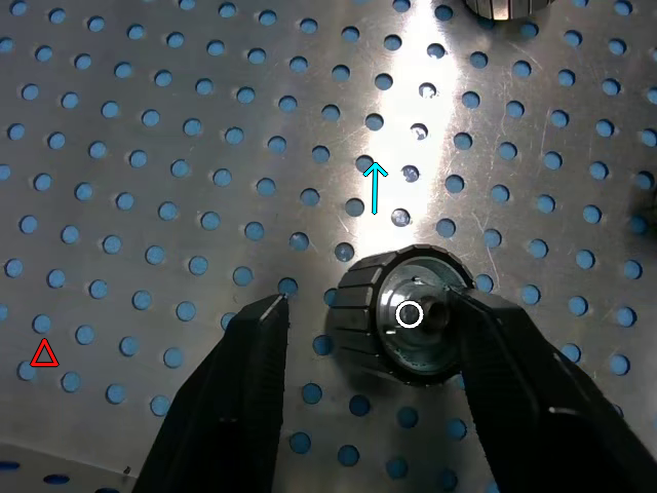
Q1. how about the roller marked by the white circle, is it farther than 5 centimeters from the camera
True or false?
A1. true

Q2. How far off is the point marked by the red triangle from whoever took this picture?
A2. 14.1 centimeters

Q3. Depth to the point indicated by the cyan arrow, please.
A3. 15.4 centimeters

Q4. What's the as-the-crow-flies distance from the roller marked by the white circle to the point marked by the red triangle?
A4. 12.8 centimeters

